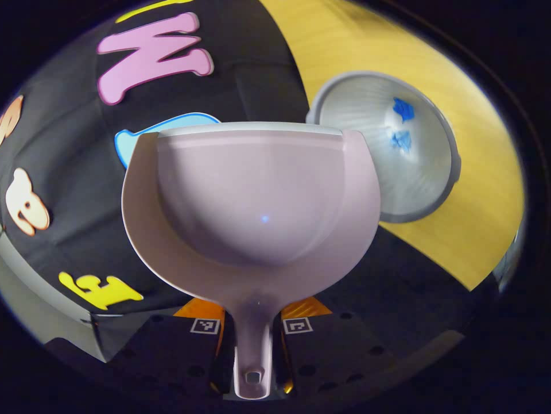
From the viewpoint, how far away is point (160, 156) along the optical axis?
134 mm

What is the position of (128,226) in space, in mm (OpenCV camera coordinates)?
(-100, 15, 96)

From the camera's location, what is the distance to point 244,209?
0.145m

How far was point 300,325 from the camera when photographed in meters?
0.070

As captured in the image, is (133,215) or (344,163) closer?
(133,215)

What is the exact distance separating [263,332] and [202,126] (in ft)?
0.577

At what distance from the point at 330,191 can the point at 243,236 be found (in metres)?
0.085

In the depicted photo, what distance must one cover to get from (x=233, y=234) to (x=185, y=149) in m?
0.092

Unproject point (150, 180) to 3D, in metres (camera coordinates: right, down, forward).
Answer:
(-0.105, -0.027, 0.129)

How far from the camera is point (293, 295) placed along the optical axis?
103 millimetres

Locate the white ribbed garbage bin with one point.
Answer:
(418,190)

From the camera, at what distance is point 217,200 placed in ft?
0.466

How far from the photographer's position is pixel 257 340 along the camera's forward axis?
8.1 centimetres

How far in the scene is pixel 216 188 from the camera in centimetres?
14.1

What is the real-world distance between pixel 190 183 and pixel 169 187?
2.0cm

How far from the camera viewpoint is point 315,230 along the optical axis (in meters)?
0.151

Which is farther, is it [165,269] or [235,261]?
[235,261]

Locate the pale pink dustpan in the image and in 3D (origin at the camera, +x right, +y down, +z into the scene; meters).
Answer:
(251,195), at (-0.019, -0.010, 0.145)
